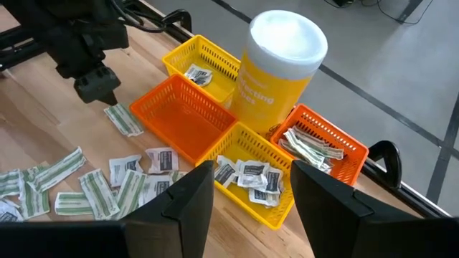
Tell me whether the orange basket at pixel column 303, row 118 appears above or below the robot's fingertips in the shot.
above
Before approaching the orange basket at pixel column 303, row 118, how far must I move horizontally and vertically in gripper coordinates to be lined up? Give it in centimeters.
right by 12.6; down by 8.7
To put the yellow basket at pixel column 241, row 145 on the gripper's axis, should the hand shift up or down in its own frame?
down
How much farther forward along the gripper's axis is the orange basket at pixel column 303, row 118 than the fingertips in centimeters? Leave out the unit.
34.2
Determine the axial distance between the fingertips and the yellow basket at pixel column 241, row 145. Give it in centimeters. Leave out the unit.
30.1
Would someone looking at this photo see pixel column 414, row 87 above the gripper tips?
yes
